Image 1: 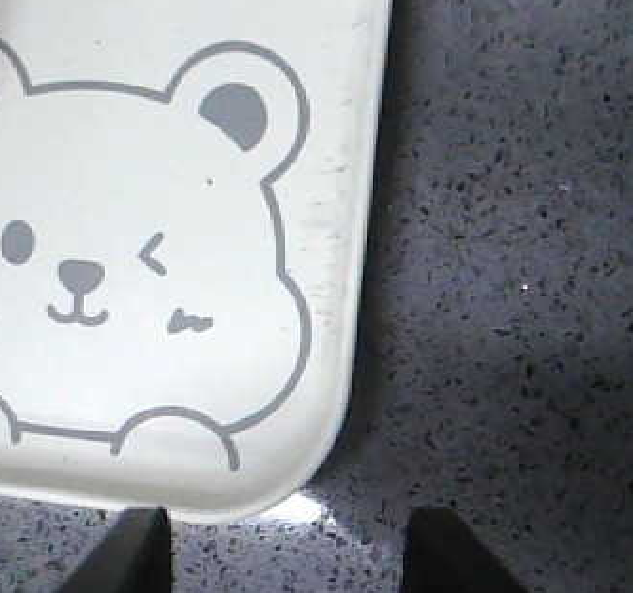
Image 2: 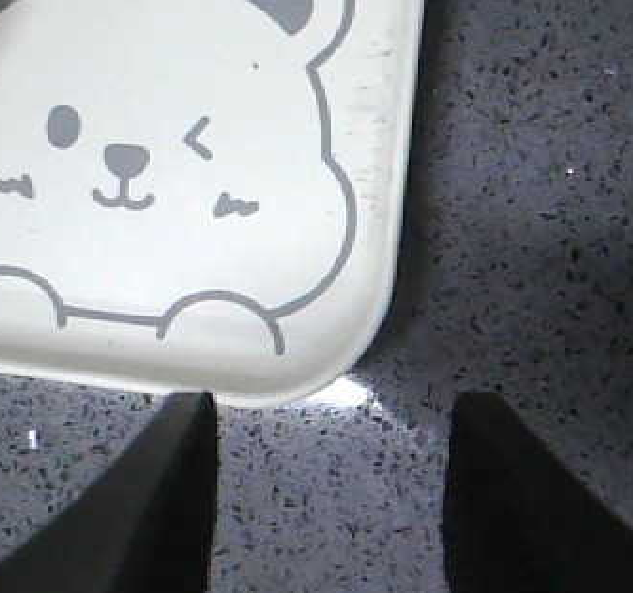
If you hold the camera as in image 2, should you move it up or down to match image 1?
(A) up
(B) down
A
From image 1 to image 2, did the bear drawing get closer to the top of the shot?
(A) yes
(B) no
A
